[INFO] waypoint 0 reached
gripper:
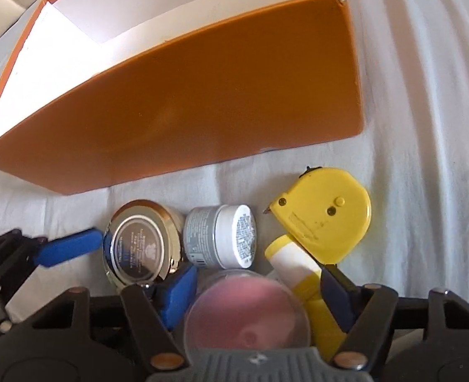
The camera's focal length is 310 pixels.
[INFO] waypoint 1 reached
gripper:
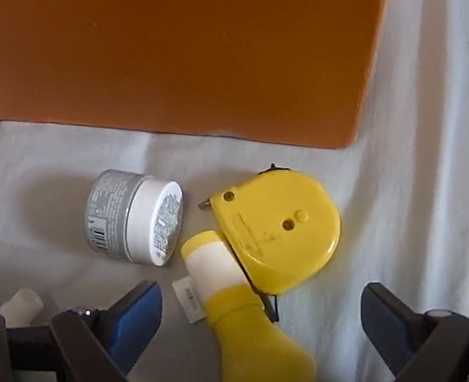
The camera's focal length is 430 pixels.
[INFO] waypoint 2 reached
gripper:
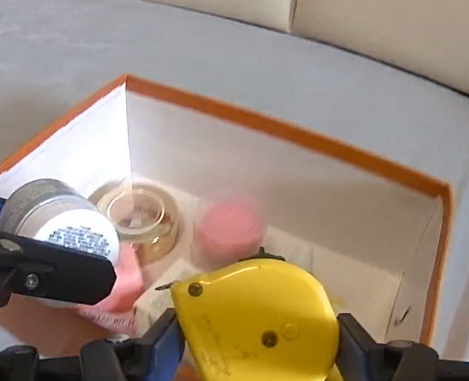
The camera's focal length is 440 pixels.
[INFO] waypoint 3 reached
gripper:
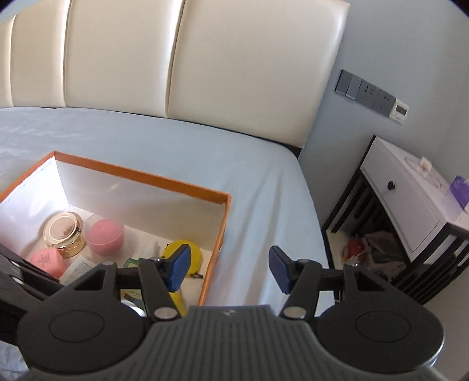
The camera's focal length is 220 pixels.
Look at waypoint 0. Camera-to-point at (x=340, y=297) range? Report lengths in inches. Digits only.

4.0

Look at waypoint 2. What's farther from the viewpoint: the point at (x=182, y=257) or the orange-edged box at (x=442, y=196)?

point at (x=182, y=257)

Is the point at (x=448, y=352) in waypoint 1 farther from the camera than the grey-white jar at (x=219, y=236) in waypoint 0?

no

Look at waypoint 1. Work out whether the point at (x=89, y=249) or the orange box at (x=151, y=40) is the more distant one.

point at (x=89, y=249)

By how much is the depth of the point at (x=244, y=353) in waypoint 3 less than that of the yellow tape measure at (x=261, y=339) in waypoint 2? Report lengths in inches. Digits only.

3.2

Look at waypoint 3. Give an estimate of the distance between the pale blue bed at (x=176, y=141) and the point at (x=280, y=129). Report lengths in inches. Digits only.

12.6

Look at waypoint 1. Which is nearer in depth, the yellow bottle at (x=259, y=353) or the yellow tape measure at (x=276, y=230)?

yellow bottle

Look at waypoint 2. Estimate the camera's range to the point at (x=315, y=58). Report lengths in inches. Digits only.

27.6

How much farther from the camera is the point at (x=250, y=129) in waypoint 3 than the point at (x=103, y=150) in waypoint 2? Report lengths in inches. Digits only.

11.2

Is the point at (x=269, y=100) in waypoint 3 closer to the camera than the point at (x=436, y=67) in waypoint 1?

no

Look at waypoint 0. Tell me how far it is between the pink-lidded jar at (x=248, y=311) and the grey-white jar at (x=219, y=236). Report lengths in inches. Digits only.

2.4

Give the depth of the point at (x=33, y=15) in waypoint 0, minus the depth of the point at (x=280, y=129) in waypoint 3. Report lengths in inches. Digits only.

-15.7

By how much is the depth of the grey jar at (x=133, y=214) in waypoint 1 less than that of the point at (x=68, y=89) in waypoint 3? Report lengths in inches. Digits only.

16.4

